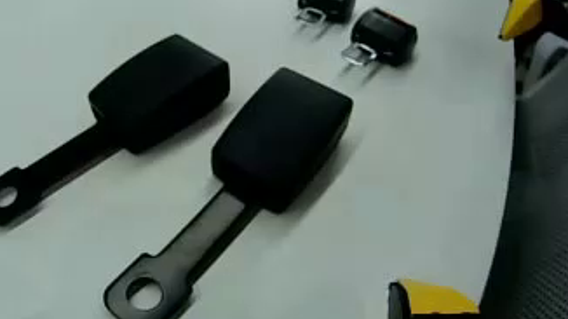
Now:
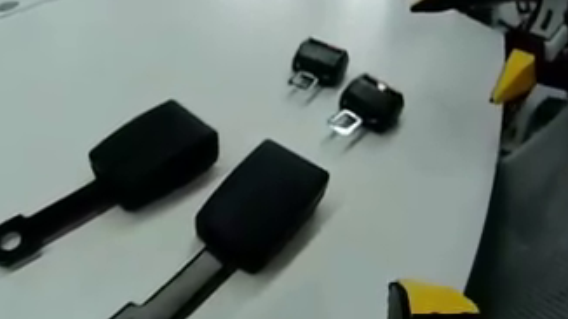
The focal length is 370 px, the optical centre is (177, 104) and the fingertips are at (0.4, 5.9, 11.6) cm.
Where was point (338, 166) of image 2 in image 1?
[359, 96]
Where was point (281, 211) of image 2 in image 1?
[305, 142]
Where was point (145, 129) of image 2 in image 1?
[148, 66]
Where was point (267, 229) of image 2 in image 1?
[291, 162]
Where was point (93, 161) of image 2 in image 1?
[93, 103]
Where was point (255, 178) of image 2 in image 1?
[273, 107]
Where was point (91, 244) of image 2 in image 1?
[95, 192]
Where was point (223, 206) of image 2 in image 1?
[241, 139]
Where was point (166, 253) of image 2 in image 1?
[180, 194]
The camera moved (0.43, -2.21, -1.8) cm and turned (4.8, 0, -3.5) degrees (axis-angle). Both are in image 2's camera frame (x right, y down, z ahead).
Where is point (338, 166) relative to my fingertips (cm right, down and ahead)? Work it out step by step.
Match in image 1: (359, 96)
Lens distortion: too large to triangulate
Estimated depth ≈ 25.1 cm
Right of the camera ≈ 11.8 cm
Down from the camera ≈ 4.6 cm
From the fingertips = (right, down, depth) − fingertips = (11.8, 4.6, 25.1) − (0.4, 5.9, 11.6) = (11.4, -1.3, 13.5) cm
Would closing now pinch that exact spot? no
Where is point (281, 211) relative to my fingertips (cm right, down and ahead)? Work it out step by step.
Match in image 1: (305, 142)
Lens distortion: too large to triangulate
Estimated depth ≈ 18.7 cm
Right of the camera ≈ 5.6 cm
Down from the camera ≈ 5.8 cm
From the fingertips = (right, down, depth) − fingertips = (5.6, 5.8, 18.7) − (0.4, 5.9, 11.6) = (5.2, -0.1, 7.1) cm
Would closing now pinch that exact spot? no
